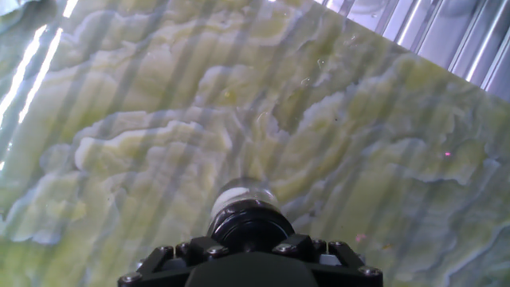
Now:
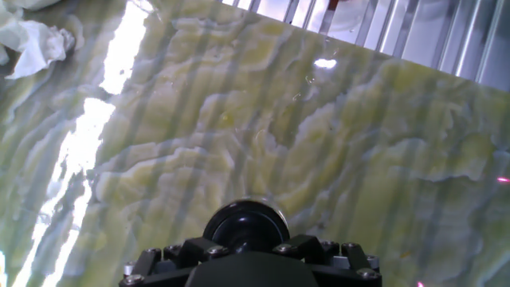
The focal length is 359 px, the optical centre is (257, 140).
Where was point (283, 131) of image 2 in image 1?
[287, 116]
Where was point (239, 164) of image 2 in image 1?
[237, 145]
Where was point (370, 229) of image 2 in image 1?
[359, 221]
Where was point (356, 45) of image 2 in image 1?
[375, 32]
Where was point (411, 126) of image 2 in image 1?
[414, 126]
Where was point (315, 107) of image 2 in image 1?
[324, 94]
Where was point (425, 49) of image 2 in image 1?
[442, 48]
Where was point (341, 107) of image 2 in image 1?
[350, 98]
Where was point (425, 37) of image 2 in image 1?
[445, 34]
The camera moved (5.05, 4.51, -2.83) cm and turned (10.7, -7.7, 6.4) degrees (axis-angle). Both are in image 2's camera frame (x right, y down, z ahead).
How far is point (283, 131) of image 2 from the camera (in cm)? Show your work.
In image 1: (287, 116)
Lens distortion: small
Without the rotation = (287, 116) rotated by (-10.7, 7.7, -6.4) degrees = (338, 177)
Shift in x = 338 − 283 = 55 px
Pixels from centre = 338 − 257 = 81 px
Depth = (focal length × move right − pixels from centre × move ahead) / shift = (359 × 5.05 − 81 × (-2.83)) / 55 = (1812.95 − (-229.23)) / 55 = 2042.18 / 55 = 37.1 cm
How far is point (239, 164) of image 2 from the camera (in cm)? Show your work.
In image 1: (237, 145)
Lens distortion: small
Without the rotation = (237, 145) rotated by (-10.7, 7.7, -6.4) degrees = (290, 213)
Shift in x = 290 − 239 = 51 px
Pixels from centre = 290 − 257 = 33 px
Depth = (focal length × move right − pixels from centre × move ahead) / shift = (359 × 5.05 − 33 × (-2.83)) / 51 = (1812.95 − (-93.39)) / 51 = 1906.34 / 51 = 37.4 cm
